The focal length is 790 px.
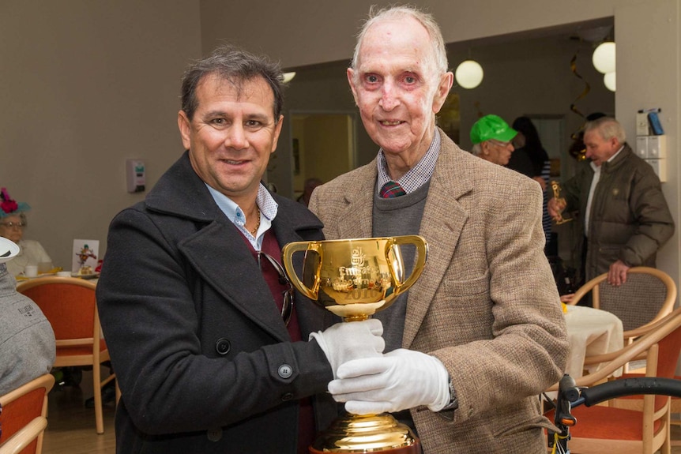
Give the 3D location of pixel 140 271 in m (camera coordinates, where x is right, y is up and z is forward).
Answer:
(-0.33, -0.07, 1.32)

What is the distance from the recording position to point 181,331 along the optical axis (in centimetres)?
129

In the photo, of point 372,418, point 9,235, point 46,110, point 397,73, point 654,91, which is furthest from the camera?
point 46,110

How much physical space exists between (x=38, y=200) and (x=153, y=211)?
21.0ft

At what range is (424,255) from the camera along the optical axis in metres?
1.29

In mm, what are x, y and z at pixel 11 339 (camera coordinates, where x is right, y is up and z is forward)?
(-1152, -395, 2775)

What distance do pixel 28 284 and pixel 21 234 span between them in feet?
6.84

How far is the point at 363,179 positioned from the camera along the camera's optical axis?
6.08 feet

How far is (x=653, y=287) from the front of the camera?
4.12m

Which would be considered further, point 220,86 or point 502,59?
point 502,59

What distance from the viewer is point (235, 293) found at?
1.40 metres

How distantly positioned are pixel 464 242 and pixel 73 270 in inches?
194

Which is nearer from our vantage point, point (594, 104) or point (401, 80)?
point (401, 80)

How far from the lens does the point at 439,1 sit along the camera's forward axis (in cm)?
615

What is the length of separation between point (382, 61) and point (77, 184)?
6.54 m

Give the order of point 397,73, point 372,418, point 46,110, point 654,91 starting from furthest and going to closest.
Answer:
point 46,110
point 654,91
point 397,73
point 372,418

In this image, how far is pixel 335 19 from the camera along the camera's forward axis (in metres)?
7.02

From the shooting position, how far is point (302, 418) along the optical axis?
5.10 feet

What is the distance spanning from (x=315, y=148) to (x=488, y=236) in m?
9.75

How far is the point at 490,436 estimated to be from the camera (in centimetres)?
153

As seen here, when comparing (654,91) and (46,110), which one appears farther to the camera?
(46,110)

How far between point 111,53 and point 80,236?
1.84 meters

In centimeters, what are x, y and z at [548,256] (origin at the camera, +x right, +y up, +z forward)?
(173, -24, 660)
